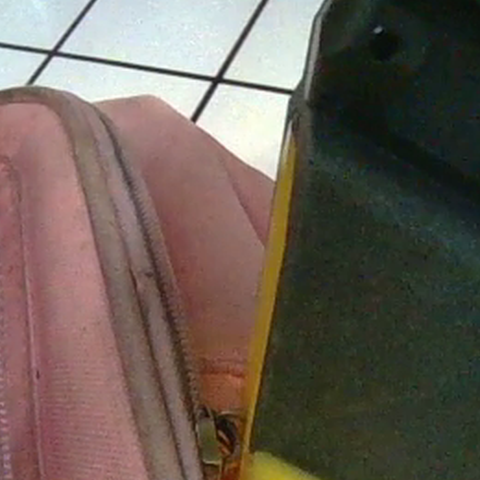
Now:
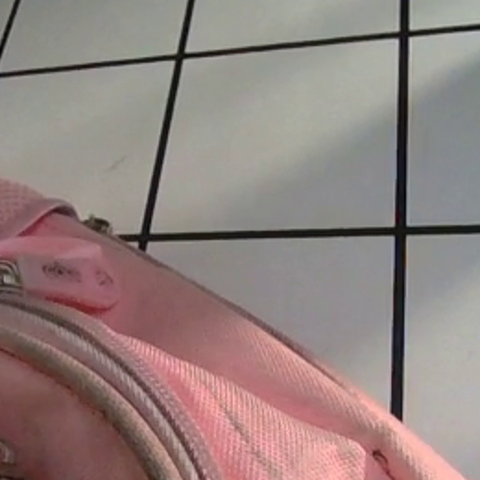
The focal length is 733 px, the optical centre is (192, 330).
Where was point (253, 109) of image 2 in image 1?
out of view
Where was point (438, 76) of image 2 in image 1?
out of view
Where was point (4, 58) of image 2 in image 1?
[233, 66]
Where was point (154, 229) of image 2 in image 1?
hidden
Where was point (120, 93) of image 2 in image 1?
hidden
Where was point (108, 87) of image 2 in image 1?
hidden
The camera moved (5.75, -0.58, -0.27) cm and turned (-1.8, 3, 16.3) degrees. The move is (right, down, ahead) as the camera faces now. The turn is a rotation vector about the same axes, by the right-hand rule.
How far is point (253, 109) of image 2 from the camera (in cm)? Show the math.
Same point in image 1: out of view, so can't triangulate
Estimated depth ~ 31.3 cm
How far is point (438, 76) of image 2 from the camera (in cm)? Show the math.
Same point in image 1: out of view, so can't triangulate
Estimated depth ~ 29.5 cm
